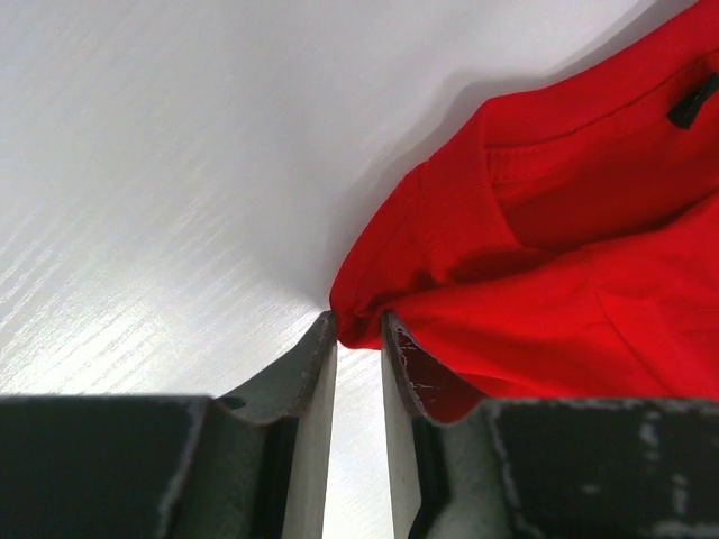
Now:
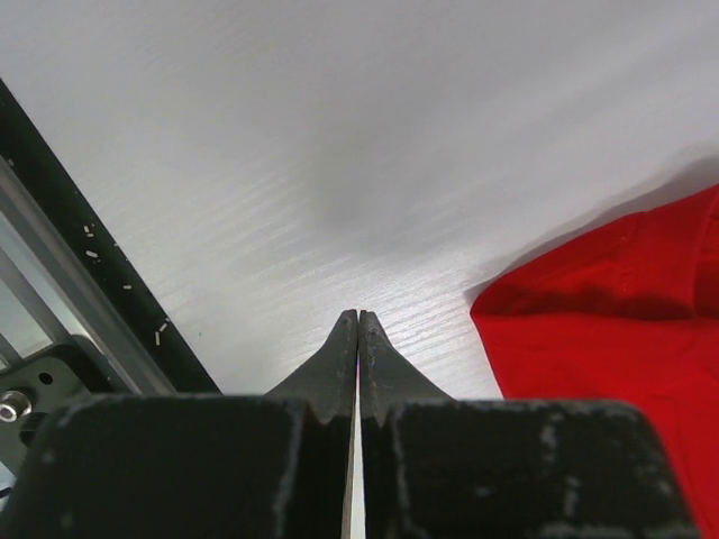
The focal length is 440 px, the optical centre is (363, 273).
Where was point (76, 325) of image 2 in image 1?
out of view
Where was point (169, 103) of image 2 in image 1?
out of view
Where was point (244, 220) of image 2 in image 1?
out of view
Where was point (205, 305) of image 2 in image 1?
out of view
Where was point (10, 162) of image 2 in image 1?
out of view
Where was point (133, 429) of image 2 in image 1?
on the gripper
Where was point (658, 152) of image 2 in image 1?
[303, 244]
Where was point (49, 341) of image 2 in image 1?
out of view
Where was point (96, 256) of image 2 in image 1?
out of view
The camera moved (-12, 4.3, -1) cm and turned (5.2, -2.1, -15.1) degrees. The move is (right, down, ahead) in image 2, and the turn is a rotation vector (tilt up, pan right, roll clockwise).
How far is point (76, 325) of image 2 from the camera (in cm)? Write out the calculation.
Same point in image 1: out of view, so can't triangulate
Estimated depth: about 19.4 cm
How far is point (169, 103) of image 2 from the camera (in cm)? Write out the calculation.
Same point in image 1: out of view, so can't triangulate
Estimated depth: about 16.4 cm
